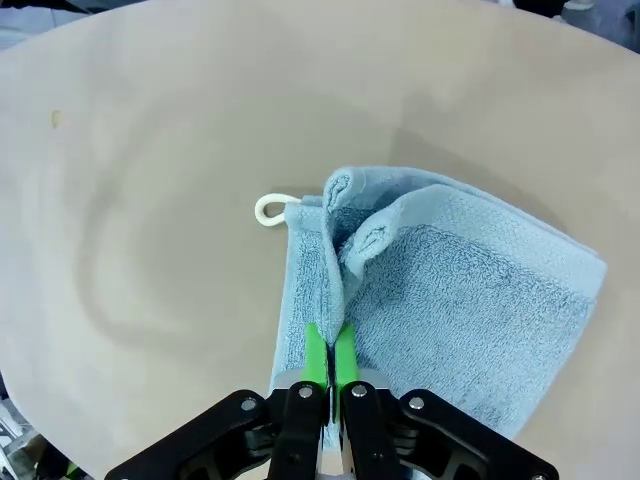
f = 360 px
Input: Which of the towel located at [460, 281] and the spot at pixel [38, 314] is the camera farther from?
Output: The spot at pixel [38, 314]
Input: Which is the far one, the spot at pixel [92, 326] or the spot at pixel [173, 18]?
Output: The spot at pixel [92, 326]
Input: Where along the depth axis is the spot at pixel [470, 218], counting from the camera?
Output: 16.7 cm
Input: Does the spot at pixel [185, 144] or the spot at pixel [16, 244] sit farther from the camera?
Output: The spot at pixel [16, 244]
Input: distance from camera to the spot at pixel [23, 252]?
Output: 32.4 cm
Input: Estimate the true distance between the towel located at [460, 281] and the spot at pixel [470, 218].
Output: 3.3 cm
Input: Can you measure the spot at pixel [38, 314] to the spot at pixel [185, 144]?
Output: 30.8 cm
